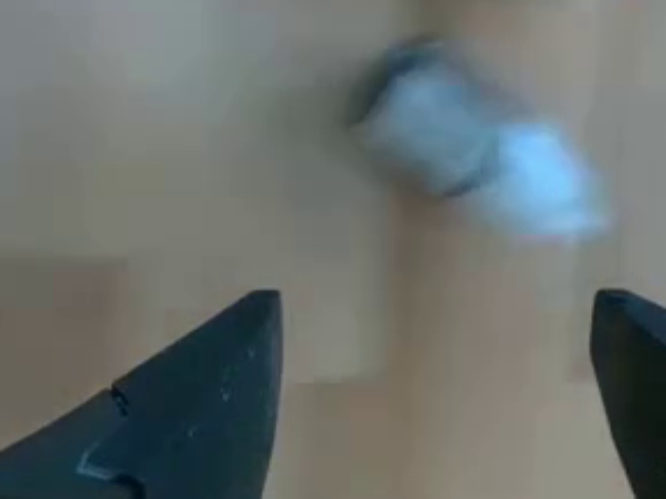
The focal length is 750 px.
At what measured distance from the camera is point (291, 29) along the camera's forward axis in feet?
0.434

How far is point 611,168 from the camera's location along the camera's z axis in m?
0.149

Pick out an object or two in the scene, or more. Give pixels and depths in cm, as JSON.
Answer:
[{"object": "loose bottles", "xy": [483, 158], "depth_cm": 12.8}]

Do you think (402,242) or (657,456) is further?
(402,242)

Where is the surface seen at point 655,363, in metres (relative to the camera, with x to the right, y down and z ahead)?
(0.037, 0.013, 0.085)

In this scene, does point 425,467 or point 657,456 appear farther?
point 425,467

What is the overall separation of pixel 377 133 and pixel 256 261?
0.104 ft

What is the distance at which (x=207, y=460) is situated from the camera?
0.077 m

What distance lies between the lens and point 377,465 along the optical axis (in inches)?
5.64

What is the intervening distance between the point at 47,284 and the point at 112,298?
0.010m

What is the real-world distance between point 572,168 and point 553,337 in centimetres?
3.4

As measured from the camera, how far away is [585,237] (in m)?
0.149

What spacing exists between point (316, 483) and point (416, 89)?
7.4cm

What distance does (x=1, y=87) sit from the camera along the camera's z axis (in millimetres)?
123

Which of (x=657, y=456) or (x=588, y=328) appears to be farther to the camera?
(x=588, y=328)

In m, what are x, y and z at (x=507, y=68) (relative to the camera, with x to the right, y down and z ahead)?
(0.034, -0.035, 0.142)

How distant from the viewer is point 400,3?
5.36 inches

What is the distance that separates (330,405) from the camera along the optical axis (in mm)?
140
